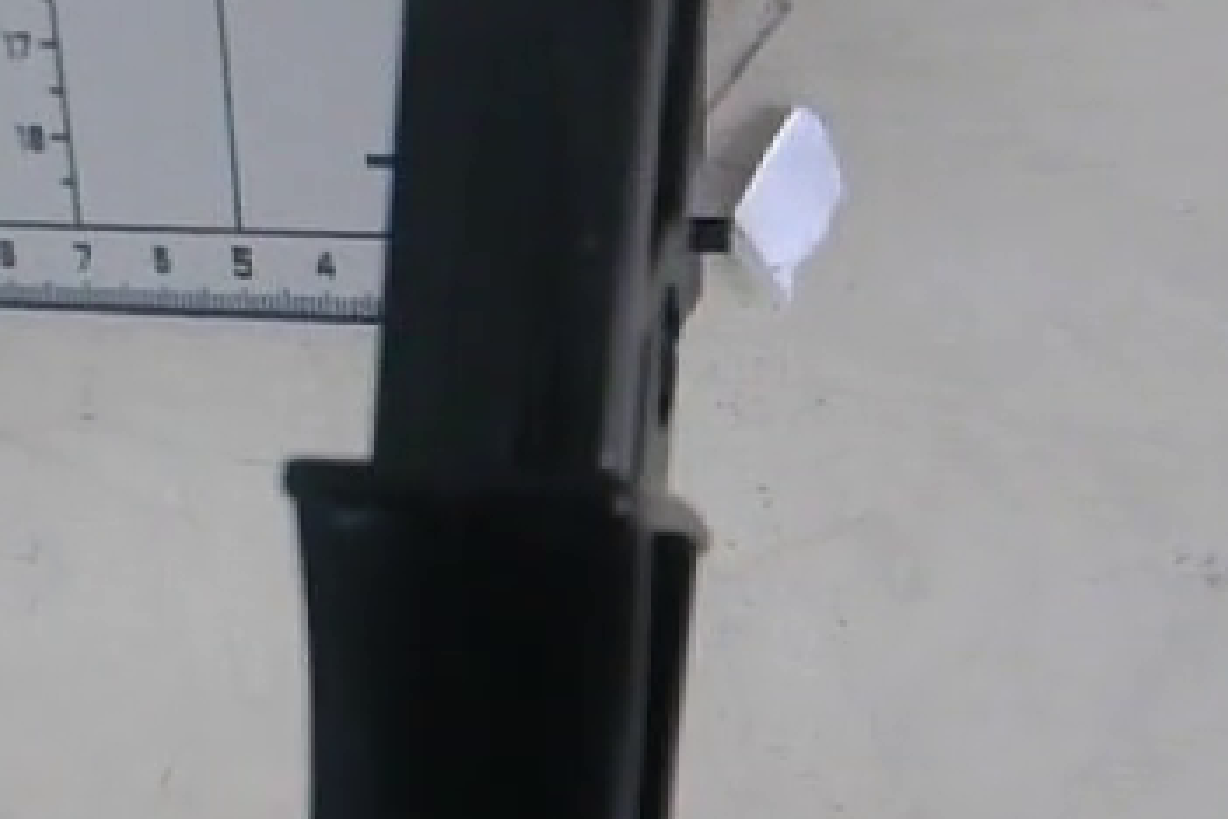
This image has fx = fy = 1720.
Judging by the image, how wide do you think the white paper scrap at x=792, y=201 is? 0.01 meters.
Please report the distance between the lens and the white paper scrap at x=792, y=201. 0.21 meters.
